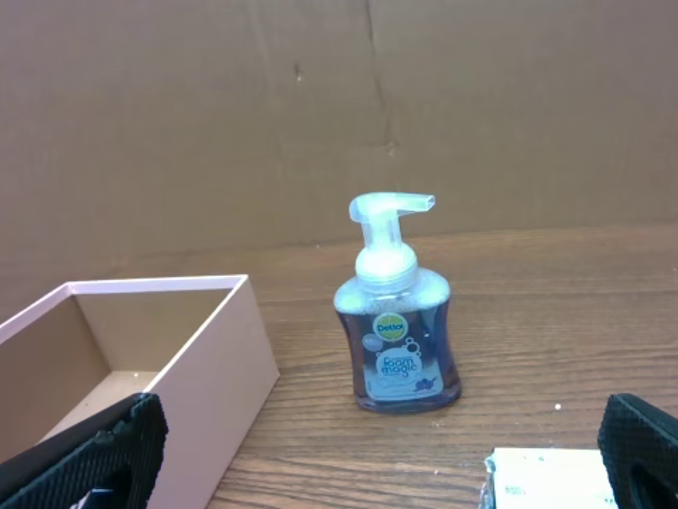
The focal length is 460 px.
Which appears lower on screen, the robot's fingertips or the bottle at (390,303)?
the robot's fingertips
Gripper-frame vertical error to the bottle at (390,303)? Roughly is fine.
down: 0.09m
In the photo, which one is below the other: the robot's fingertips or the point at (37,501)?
the point at (37,501)
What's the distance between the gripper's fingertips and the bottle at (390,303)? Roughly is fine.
roughly 0.22m
